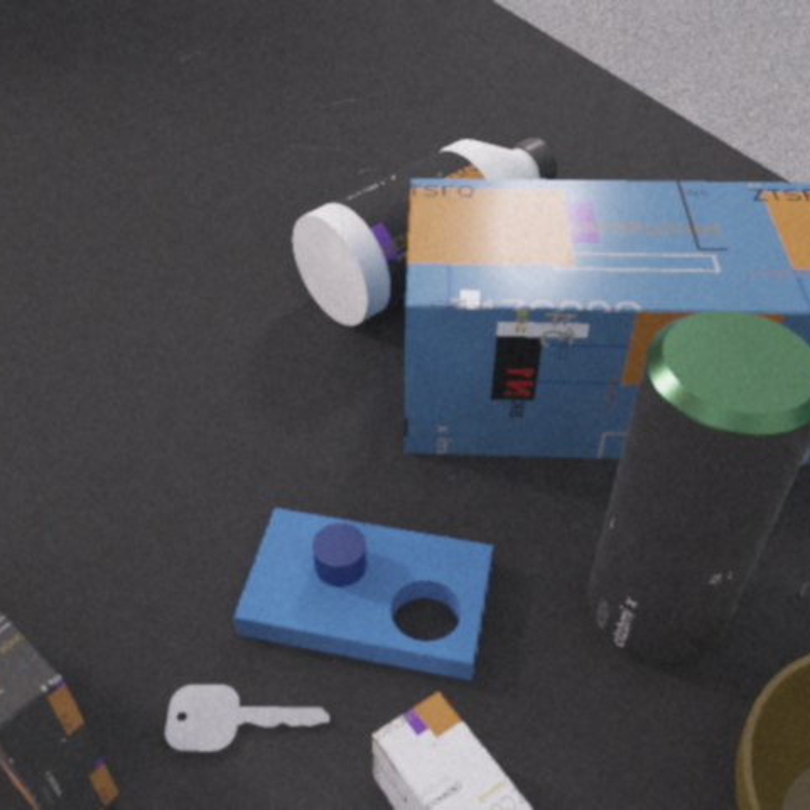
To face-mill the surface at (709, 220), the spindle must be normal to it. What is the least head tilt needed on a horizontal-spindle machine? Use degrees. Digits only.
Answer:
90
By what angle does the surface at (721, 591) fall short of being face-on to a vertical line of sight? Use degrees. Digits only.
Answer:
90
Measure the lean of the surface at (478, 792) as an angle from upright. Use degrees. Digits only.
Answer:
90
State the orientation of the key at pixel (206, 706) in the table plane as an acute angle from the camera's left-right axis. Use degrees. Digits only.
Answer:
0
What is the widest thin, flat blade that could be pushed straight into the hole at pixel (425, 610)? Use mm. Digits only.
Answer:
27
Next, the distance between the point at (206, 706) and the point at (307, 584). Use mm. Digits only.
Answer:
59
